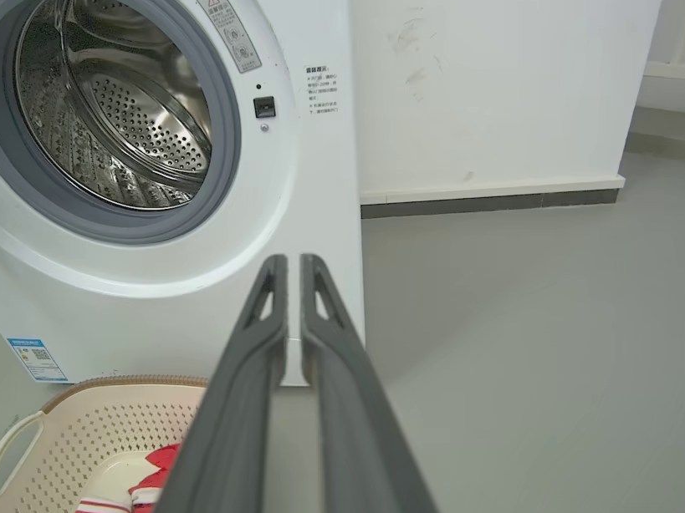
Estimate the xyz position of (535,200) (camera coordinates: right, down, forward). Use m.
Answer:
(0.501, -0.150, 1.152)

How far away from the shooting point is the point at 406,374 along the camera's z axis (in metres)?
0.745

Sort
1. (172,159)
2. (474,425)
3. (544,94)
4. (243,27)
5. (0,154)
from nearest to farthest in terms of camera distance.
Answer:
(243,27) → (0,154) → (474,425) → (172,159) → (544,94)

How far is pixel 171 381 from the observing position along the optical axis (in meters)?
0.558

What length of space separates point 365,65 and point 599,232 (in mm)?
686

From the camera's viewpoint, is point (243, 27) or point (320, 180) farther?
point (320, 180)

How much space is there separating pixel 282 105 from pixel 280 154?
0.056 meters

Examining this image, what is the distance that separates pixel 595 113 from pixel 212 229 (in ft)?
3.169

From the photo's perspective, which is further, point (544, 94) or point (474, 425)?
point (544, 94)

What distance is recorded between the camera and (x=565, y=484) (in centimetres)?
59.0

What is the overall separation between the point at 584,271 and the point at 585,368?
0.906 feet

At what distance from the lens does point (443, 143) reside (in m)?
1.059

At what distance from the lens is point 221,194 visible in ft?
1.651

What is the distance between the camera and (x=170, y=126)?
2.686 feet

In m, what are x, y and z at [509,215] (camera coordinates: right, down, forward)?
(0.433, -0.108, 1.147)

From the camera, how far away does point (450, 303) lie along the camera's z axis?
888 millimetres

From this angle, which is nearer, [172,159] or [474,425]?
[474,425]

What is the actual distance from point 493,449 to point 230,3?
2.190 ft

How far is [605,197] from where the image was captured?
1.158 m

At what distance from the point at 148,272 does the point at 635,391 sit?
771 mm

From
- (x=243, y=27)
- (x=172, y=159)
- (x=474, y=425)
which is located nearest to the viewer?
(x=243, y=27)

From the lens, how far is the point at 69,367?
672 mm

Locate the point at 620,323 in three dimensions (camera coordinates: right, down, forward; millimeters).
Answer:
(505, 123, 822)
